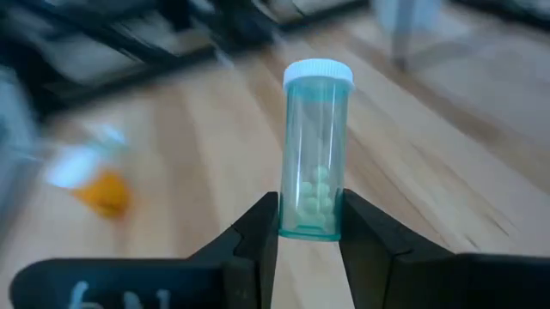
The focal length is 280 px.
The image puts the teal bottle at a depth of 0.10 m.
The real-world width of the teal bottle is close to 0.02 m.
In the real world, the longest dimension of the teal bottle is about 0.07 m.
